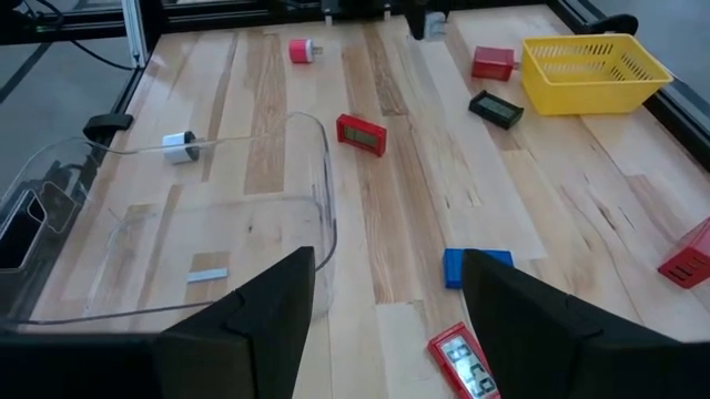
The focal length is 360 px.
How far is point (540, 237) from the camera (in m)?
0.368
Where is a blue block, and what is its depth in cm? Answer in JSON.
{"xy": [452, 254], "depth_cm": 34.2}
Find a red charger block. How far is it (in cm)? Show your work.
Position in the image: (494, 64)
Endpoints: (473, 62), (514, 65)
Apparent size = √((514 − 473)² + (65 − 62)²) = 41 px
True size ≈ 5.7 cm
Depth = focal length × true size / apparent size = 360 × 5.7 / 41 = 50.0 cm
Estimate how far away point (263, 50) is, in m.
0.611
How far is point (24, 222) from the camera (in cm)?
28.6
